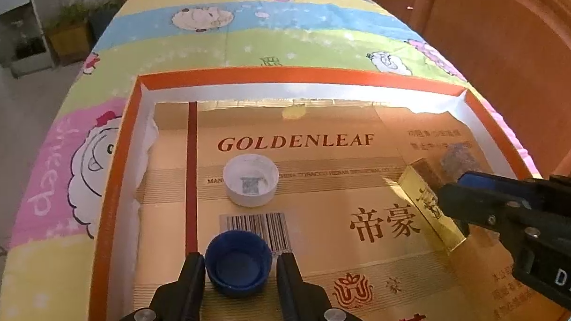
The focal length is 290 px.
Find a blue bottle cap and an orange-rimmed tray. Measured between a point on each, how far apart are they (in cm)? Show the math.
Blue bottle cap: at (239, 271), depth: about 13.0 cm
Orange-rimmed tray: at (117, 165), depth: about 14.5 cm
Gap across the image: about 8.3 cm
Depth gap = 14.5 - 13.0 = 1.5 cm
Total distance = sqrt(gap across the image^2 + depth gap^2) = sqrt(8.3^2 + 1.5^2) = 8.4 cm
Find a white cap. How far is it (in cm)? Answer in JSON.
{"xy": [251, 179], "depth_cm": 16.0}
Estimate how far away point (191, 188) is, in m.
0.17
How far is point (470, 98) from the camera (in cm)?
20.9
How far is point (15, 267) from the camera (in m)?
0.13
